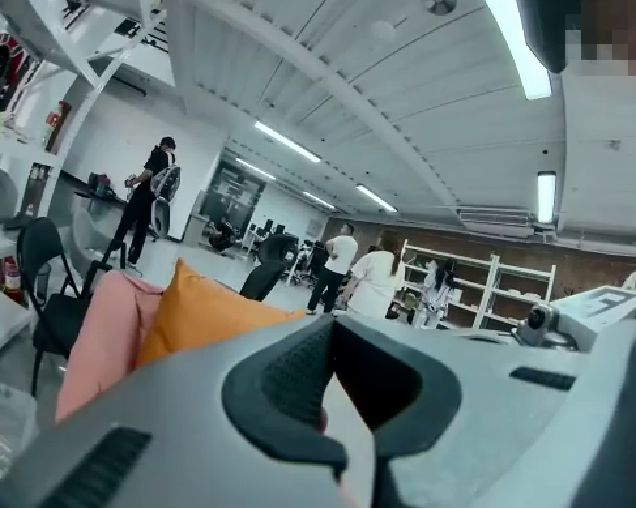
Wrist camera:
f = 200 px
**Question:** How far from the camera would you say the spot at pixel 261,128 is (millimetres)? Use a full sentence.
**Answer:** The depth of the spot at pixel 261,128 is 2568 mm.

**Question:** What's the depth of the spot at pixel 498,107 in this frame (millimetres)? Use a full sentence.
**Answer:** The depth of the spot at pixel 498,107 is 1083 mm.

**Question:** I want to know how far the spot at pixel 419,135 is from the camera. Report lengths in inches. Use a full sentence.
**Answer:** The spot at pixel 419,135 lies at roughly 80.1 in from the camera.

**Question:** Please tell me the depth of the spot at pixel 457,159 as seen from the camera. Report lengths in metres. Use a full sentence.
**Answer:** Seen from the camera, the spot at pixel 457,159 lies at a depth of 2.145 m.

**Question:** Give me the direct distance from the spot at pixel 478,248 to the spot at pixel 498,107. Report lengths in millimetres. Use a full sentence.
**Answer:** Taking depth into account, the spot at pixel 478,248 and the spot at pixel 498,107 are 3093 mm apart.

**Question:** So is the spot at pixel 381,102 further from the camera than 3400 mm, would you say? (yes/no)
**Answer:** no

